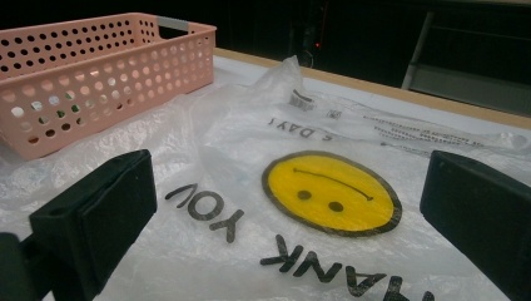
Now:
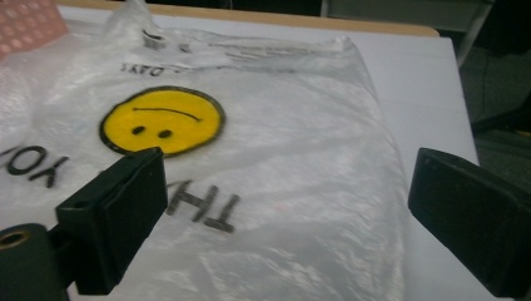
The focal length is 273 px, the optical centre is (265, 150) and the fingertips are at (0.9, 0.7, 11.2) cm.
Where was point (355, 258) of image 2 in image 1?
out of view
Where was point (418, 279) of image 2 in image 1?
out of view
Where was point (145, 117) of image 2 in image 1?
[309, 181]
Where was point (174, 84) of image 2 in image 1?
[333, 152]
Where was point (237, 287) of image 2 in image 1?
out of view
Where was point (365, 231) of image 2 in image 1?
out of view
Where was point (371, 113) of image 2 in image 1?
out of view
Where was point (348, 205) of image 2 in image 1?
out of view
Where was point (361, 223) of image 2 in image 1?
out of view
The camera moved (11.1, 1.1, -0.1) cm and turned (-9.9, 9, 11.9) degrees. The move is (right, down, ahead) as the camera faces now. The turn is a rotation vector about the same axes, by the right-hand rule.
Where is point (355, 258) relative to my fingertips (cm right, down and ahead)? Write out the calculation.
In image 1: out of view, so can't triangulate
Depth by eye: about 14.8 cm
Right of the camera = (x - centre x) * depth / focal length = (355 - 265) * 14.8 / 273 = 4.9 cm
Down from the camera = (y - centre y) * depth / focal length = (258 - 150) * 14.8 / 273 = 5.9 cm
From the fingertips = (right, down, depth) - fingertips = (4.9, 5.9, 14.8) - (0.9, 0.7, 11.2) = (4.0, 5.2, 3.6) cm
If I closed now, would that point be between the fingertips? no
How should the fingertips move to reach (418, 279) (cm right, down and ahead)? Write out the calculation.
In image 1: out of view, so can't triangulate
Depth by eye: about 14.0 cm
Right of the camera: about 8.0 cm
Down from the camera: about 6.7 cm
From the fingertips = (right, down, depth) - fingertips = (8.0, 6.7, 14.0) - (0.9, 0.7, 11.2) = (7.1, 6.0, 2.8) cm
If I closed now, would that point be between the fingertips? no
